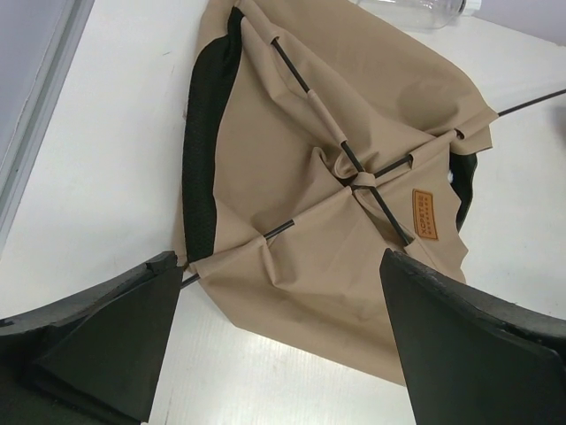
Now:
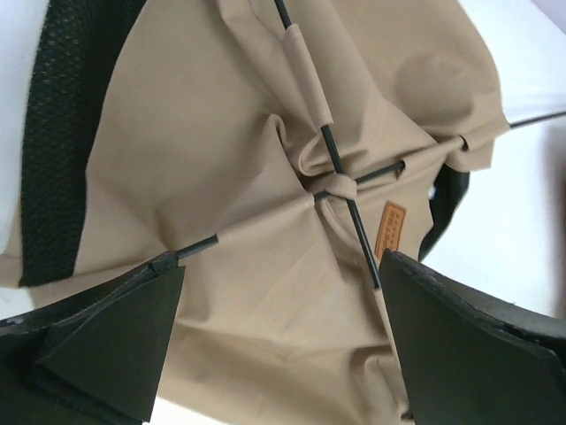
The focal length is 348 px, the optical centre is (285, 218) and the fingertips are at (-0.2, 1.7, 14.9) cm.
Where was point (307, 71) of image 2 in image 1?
[326, 113]
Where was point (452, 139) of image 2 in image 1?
[447, 132]
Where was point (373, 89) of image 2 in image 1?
[373, 114]
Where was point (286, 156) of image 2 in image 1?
[328, 170]
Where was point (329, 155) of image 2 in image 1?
[350, 160]
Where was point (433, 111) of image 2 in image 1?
[431, 118]
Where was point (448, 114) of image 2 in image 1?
[442, 117]
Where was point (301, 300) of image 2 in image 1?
[358, 262]
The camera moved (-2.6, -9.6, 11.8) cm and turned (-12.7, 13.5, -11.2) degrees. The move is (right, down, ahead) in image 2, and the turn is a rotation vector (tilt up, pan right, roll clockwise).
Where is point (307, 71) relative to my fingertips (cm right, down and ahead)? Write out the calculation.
Same point in image 1: (326, 113)
Lens distortion: small
Corrected for the turn = (326, 113) rotated by (12.7, -13.5, 11.2) degrees = (273, 26)
Parallax in y = 26 - 71 = -45 px
Pixels from centre = 26 - 218 = -192 px
Depth = (focal length * move down - pixels from centre * move ahead) / parallax = (348 * (-9.6) - (-192) * 11.8) / (-45) = (-3340.8 - (-2265.6)) / (-45) = -1075.2 / (-45) = 23.9 cm
Right of the camera = (x - centre x) * depth / focal length = (307 - 285) * 23.9 / 348 = 1.5 cm
Down from the camera = (y - centre y) * depth / focal length = (71 - 218) * 23.9 / 348 = -10.1 cm
From the fingertips = (right, down, depth) - fingertips = (1.5, -10.1, 23.9) - (-0.2, 1.7, 14.9) = (1.7, -11.8, 9.0) cm
Would the fingertips close on that exact spot? no
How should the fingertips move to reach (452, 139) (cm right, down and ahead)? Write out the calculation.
Same point in image 1: (447, 132)
Lens distortion: small
Corrected for the turn = (447, 132) rotated by (12.7, -13.5, 11.2) degrees = (384, 82)
Parallax in x = 384 - 452 = -68 px
Pixels from centre = 384 - 285 = 99 px
Depth = (focal length * move right - pixels from centre * move ahead) / parallax = (348 * (-2.6) - 99 * 11.8) / (-68) = (-904.8 - 1168.2) / (-68) = -2073 / (-68) = 30.5 cm
Right of the camera = (x - centre x) * depth / focal length = (452 - 285) * 30.5 / 348 = 14.6 cm
Down from the camera = (y - centre y) * depth / focal length = (139 - 218) * 30.5 / 348 = -6.9 cm
From the fingertips = (right, down, depth) - fingertips = (14.6, -6.9, 30.5) - (-0.2, 1.7, 14.9) = (14.8, -8.6, 15.6) cm
Would the fingertips close on that exact spot? no
